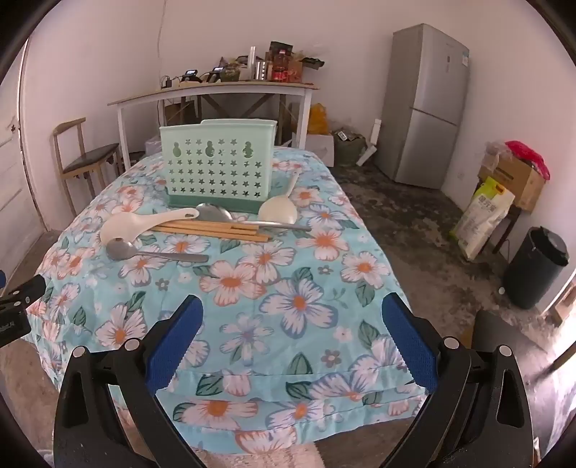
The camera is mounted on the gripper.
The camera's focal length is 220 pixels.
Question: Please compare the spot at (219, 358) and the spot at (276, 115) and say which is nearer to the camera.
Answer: The spot at (219, 358).

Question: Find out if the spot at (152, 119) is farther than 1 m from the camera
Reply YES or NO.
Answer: YES.

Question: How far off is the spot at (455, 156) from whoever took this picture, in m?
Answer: ~1.69 m.

